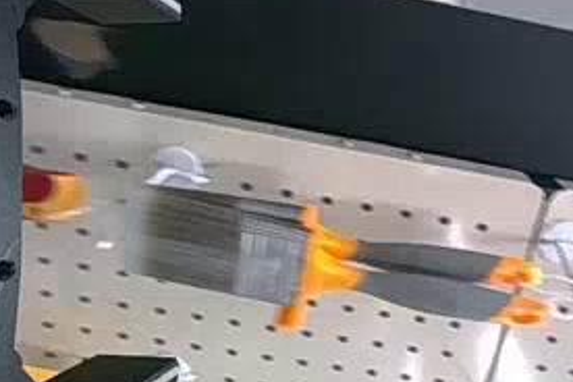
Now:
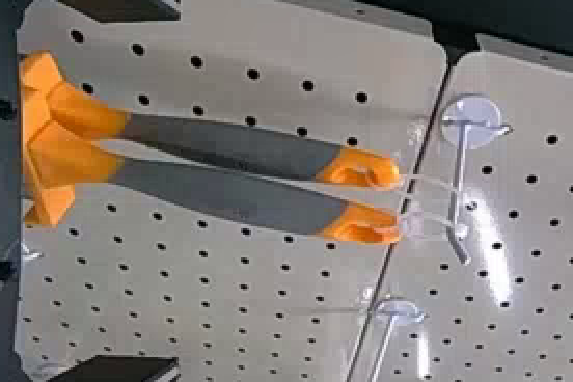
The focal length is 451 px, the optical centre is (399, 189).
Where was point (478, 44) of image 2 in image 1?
[561, 185]
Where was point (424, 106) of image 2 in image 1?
[526, 232]
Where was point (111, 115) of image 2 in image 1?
[348, 242]
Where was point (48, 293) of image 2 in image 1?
out of view
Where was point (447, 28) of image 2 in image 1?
[536, 175]
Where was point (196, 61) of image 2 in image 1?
[366, 206]
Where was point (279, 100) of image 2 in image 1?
[423, 232]
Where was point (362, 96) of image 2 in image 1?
[482, 226]
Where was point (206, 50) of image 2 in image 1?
[375, 200]
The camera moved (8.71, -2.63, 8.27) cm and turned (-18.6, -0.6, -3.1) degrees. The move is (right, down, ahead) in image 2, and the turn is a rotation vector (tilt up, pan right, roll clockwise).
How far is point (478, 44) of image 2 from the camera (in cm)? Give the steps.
Same point in image 1: (561, 185)
Lens distortion: small
Without the rotation = (561, 185) rotated by (18.6, 0.6, 3.1) degrees = (580, 42)
Parallax in x = 580 - 478 = 102 px
Pixels from centre = 580 - 399 = 181 px
Depth = (focal length * move right - pixels from centre * move ahead) / parallax = (451 * 8.71 - 181 * 8.27) / 102 = (3928.21 - 1496.87) / 102 = 2431.34 / 102 = 23.8 cm
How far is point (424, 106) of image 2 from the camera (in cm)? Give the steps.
Same point in image 1: (526, 232)
Lens distortion: small
Without the rotation = (526, 232) rotated by (18.6, 0.6, 3.1) degrees = (535, 91)
Parallax in x = 535 - 424 = 111 px
Pixels from centre = 535 - 399 = 136 px
Depth = (focal length * move right - pixels from centre * move ahead) / parallax = (451 * 8.71 - 136 * 8.27) / 111 = (3928.21 - 1124.72) / 111 = 2803.49 / 111 = 25.3 cm
